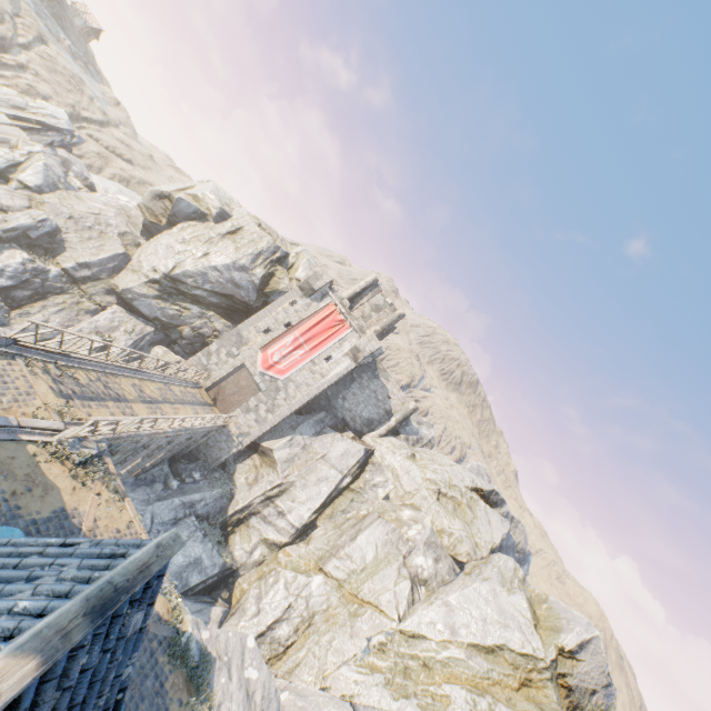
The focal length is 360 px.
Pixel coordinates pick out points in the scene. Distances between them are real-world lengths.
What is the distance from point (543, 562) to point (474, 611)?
2448 inches

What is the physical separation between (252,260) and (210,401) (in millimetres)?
13443

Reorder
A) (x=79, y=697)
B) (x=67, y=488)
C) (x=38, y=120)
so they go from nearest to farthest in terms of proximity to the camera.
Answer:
1. (x=79, y=697)
2. (x=67, y=488)
3. (x=38, y=120)

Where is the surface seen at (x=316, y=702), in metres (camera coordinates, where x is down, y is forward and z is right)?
(13.89, 14.22, -1.58)

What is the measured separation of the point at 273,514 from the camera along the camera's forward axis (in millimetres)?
26641

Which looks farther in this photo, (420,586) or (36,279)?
(36,279)

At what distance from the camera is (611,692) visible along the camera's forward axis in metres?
18.7

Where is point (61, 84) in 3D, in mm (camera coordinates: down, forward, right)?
(-37333, 49062, -40553)

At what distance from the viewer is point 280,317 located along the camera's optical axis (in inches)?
1254

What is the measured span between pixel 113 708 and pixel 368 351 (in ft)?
95.2

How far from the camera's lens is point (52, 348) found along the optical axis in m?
14.4

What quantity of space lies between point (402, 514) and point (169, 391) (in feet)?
60.6

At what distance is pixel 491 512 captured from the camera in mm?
30031

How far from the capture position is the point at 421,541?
927 inches

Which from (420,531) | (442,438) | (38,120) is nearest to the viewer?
(420,531)

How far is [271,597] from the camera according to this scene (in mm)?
20766

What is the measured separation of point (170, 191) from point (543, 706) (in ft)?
159

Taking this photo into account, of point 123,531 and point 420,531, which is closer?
point 123,531

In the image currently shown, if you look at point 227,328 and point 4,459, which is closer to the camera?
point 4,459

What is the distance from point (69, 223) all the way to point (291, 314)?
2096 centimetres

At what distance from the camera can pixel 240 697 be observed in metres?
11.2

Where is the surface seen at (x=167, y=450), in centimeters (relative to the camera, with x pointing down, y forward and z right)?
(652, 2441, -1293)

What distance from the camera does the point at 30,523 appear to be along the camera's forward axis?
927 centimetres
